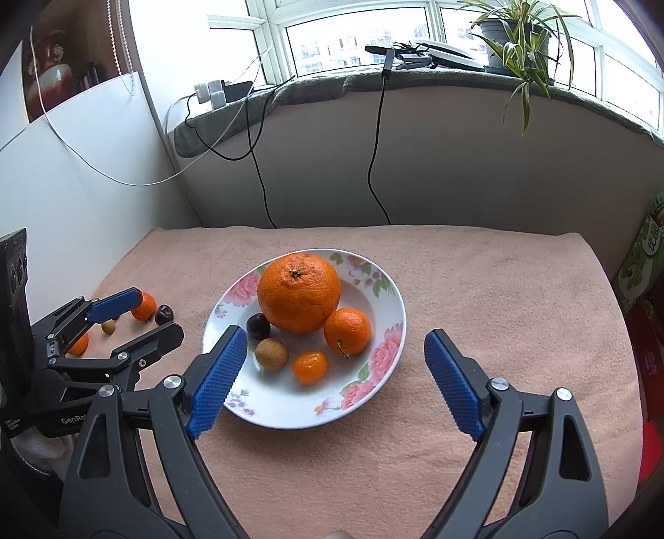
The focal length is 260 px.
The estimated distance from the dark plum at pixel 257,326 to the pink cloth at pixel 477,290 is 21.0 cm.
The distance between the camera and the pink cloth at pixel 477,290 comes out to 22.1 cm.
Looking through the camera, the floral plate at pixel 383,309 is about 20.3 cm away.
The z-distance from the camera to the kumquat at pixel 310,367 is 17.6 cm.
